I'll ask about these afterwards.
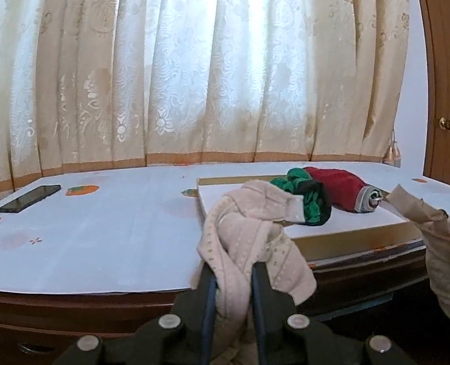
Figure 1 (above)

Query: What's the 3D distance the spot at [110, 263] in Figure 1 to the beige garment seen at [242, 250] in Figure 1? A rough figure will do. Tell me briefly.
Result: About 186 millimeters apart.
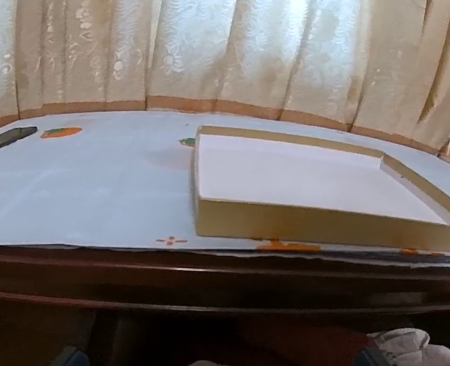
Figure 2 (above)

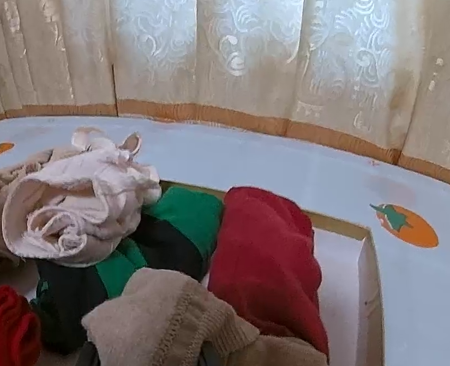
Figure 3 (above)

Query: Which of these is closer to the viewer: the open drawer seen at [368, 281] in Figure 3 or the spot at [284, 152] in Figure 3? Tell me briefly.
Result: The open drawer seen at [368, 281] in Figure 3 is the nearer one.
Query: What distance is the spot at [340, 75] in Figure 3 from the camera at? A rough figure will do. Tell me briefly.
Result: I'd estimate 476 millimeters.
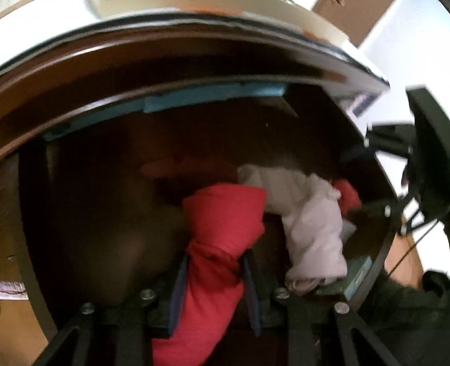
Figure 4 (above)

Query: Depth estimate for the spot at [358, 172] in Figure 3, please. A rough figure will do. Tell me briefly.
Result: Close to 443 millimeters.
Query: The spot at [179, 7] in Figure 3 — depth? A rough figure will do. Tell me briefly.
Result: 497 millimeters or so.
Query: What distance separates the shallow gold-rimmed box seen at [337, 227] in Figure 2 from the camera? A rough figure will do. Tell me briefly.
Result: It's about 229 millimeters away.
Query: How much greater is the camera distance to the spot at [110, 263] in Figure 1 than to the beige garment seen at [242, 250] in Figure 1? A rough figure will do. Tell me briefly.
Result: The spot at [110, 263] in Figure 1 is farther by 128 millimeters.
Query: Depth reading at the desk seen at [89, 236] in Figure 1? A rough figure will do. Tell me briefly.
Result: Roughly 304 millimeters.
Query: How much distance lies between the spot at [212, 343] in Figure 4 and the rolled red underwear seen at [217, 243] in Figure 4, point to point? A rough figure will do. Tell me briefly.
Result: Looks like 70 millimeters.
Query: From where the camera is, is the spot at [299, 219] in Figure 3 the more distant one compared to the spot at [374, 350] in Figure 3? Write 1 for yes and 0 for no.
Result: 1
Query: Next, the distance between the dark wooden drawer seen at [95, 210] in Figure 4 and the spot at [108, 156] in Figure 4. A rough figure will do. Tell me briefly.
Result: About 65 millimeters apart.
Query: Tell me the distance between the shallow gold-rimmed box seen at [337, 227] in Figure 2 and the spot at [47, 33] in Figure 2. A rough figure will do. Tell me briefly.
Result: Roughly 735 millimeters in a straight line.
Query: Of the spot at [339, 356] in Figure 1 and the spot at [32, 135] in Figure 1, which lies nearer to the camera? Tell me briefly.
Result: That's the spot at [339, 356] in Figure 1.
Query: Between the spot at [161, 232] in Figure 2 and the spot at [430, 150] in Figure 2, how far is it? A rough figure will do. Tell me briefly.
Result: It's about 882 millimeters.
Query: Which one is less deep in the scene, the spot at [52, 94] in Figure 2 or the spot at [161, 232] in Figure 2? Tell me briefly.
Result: Should be the spot at [161, 232] in Figure 2.
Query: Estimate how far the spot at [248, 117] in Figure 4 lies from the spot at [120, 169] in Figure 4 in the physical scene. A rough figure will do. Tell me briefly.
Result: Somewhere around 195 millimeters.
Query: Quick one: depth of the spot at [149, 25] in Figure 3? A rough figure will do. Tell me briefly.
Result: Approximately 520 millimeters.
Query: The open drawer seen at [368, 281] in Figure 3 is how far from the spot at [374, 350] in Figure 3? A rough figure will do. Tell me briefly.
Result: Somewhere around 65 millimeters.
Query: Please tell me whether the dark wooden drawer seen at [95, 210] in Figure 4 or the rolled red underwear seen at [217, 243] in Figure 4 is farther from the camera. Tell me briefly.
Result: The farther one is the dark wooden drawer.
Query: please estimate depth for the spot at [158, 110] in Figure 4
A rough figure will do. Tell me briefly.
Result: 247 millimeters from the camera.
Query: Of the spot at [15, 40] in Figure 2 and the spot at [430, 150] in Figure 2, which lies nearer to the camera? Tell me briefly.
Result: The spot at [15, 40] in Figure 2 is closest.
